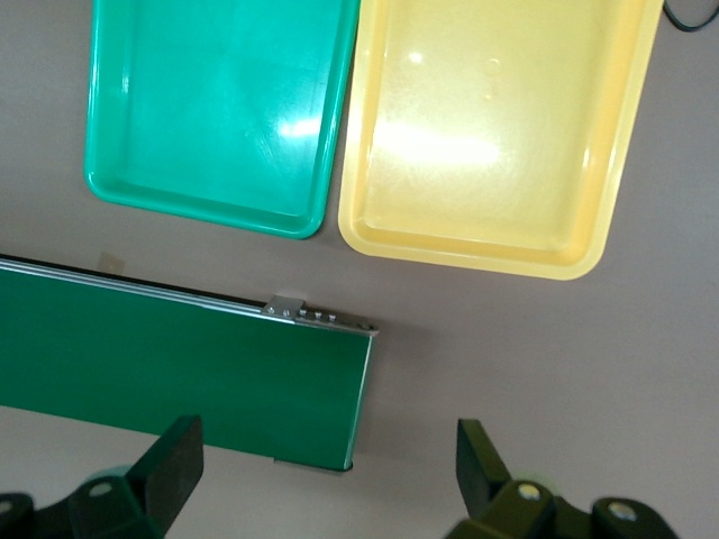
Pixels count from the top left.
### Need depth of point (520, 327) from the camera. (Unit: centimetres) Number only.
47.4

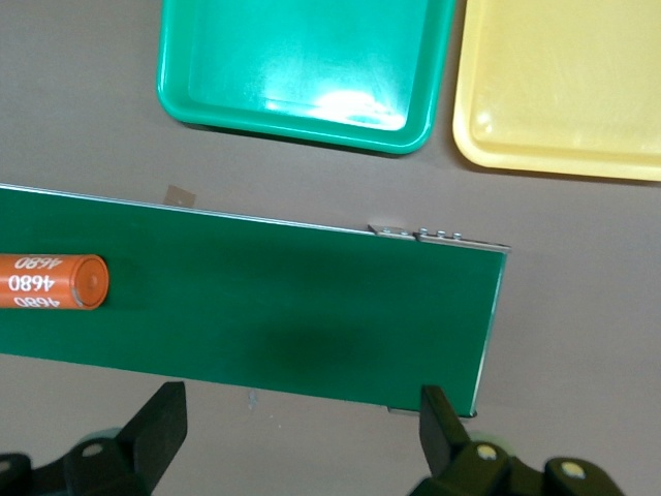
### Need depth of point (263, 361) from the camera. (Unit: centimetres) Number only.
34.9

